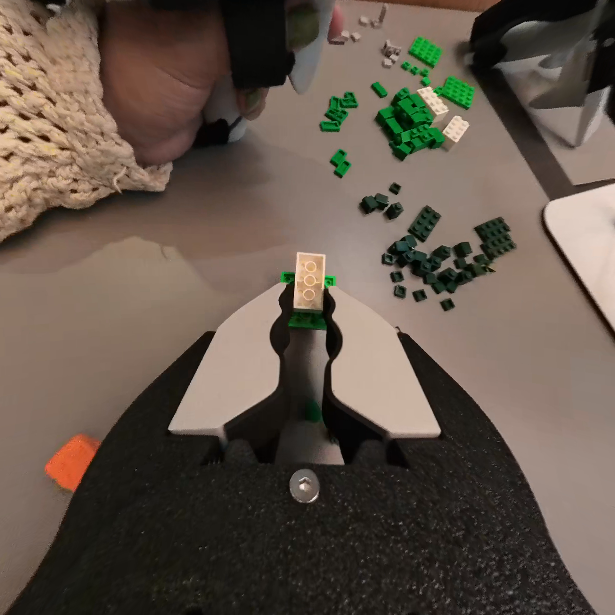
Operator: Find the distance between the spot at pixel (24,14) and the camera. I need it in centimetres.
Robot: 10.6 centimetres
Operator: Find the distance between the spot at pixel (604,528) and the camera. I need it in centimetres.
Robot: 16.6 centimetres
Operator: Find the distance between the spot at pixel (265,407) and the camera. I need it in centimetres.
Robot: 6.8 centimetres
